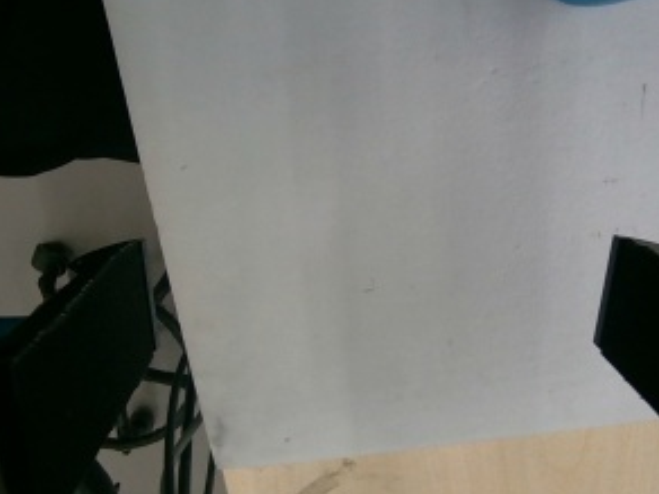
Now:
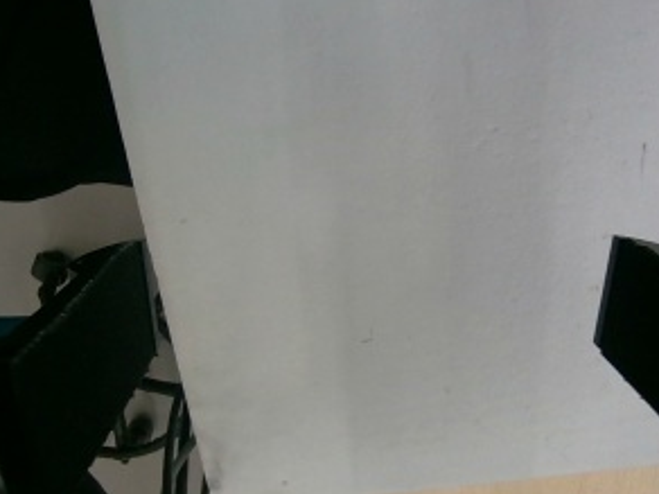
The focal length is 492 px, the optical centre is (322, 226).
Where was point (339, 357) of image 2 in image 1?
[342, 309]
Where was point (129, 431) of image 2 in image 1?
[131, 423]
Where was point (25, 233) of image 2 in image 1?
[26, 225]
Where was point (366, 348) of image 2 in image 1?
[369, 299]
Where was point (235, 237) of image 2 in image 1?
[236, 186]
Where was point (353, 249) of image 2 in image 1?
[354, 196]
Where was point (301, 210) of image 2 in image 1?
[302, 157]
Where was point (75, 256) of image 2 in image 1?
[75, 253]
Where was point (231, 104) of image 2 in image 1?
[230, 49]
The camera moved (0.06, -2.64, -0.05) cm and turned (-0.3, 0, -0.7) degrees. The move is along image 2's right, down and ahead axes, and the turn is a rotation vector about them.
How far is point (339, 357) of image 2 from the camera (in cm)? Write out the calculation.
In image 1: (342, 309)
Lens distortion: small
Corrected for the turn = (342, 309) rotated by (0.3, 0, 0.7) degrees = (341, 307)
Shift in y = 307 - 357 = -50 px
Pixels from centre = 307 - 226 = 81 px
Depth = (focal length × move down - pixels from centre × move ahead) / shift = (492 × (-2.64) - 81 × (-0.05)) / (-50) = (-1298.88 - (-4.05)) / (-50) = -1294.83 / (-50) = 25.9 cm
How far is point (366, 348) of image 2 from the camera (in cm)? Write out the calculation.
In image 1: (369, 299)
Lens distortion: small
Corrected for the turn = (369, 299) rotated by (0.3, 0, 0.7) degrees = (368, 297)
Shift in y = 297 - 348 = -51 px
Pixels from centre = 297 - 226 = 71 px
Depth = (focal length × move down - pixels from centre × move ahead) / shift = (492 × (-2.64) - 71 × (-0.05)) / (-51) = (-1298.88 - (-3.55)) / (-51) = -1295.33 / (-51) = 25.4 cm
